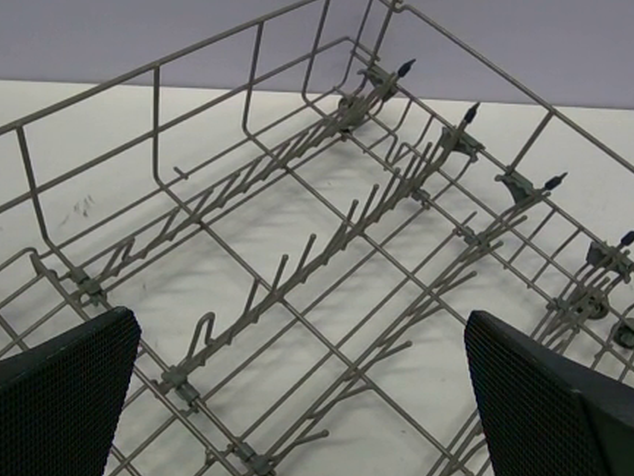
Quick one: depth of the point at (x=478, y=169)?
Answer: 67.6 cm
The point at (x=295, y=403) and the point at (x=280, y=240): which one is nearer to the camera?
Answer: the point at (x=295, y=403)
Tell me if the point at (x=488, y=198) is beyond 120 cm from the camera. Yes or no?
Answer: no
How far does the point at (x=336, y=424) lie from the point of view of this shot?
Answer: 43.7 cm
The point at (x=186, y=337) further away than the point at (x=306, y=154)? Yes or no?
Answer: no
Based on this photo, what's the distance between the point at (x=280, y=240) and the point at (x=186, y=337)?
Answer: 13.1 cm
